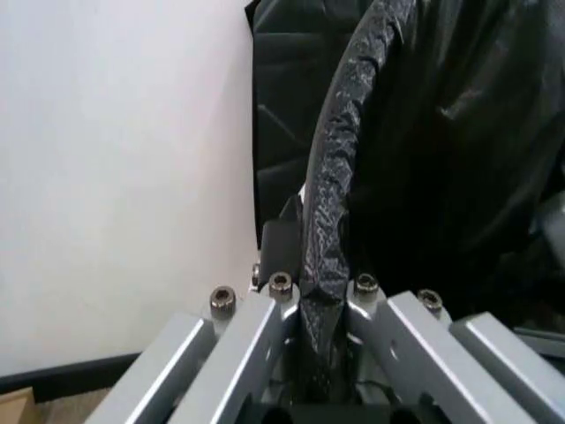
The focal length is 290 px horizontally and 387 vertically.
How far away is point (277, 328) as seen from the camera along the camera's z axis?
3.23 inches

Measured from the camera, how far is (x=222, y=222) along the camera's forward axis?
44.4 cm

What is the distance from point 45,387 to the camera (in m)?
0.478

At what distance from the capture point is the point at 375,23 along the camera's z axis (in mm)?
111

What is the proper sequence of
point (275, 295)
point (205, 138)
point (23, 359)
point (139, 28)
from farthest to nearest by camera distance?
1. point (23, 359)
2. point (205, 138)
3. point (139, 28)
4. point (275, 295)

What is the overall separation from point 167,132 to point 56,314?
0.286 meters

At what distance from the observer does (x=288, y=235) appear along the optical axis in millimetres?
109

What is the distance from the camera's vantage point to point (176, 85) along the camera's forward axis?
0.362m

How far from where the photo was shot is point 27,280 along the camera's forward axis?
412mm

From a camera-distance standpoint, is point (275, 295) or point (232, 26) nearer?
point (275, 295)

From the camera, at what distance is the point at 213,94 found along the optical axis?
1.230 ft

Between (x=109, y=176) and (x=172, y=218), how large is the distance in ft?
0.306

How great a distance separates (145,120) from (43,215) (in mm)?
174

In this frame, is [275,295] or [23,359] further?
[23,359]

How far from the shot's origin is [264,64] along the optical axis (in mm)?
332

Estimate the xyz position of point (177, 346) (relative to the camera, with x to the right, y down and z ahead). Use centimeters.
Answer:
(-2.6, 2.5, 7.1)

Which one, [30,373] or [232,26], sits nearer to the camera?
[232,26]

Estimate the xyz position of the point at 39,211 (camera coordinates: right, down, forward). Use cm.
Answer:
(-32.5, -0.4, 38.1)

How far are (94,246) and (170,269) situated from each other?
0.110 m

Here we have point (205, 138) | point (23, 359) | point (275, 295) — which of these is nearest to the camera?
point (275, 295)

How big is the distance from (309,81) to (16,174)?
38.3cm

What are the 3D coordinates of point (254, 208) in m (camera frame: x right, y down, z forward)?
(-0.038, -0.008, 0.426)

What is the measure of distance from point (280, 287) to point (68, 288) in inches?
18.65
